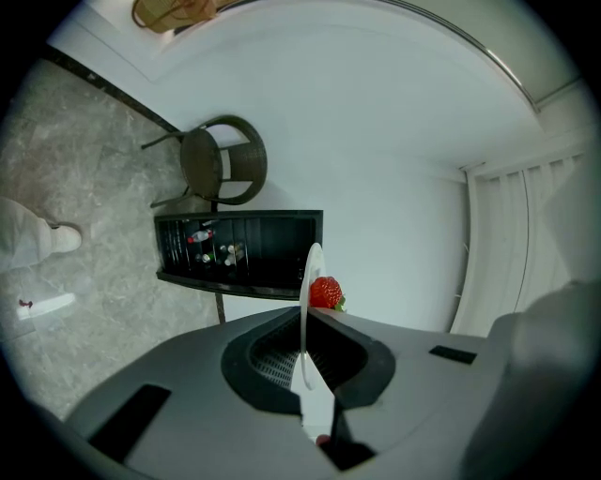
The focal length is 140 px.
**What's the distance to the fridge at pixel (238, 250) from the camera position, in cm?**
Approximately 91.8 centimeters.

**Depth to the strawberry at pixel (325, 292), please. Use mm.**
It's 124 millimeters away.

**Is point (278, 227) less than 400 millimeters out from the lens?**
no

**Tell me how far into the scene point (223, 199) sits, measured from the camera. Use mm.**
Its depth is about 796 millimeters.

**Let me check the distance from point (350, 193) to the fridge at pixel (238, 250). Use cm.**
Straight line: 100.0 centimeters.

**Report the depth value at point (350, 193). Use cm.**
Point (350, 193) sits about 115.3 centimeters away.

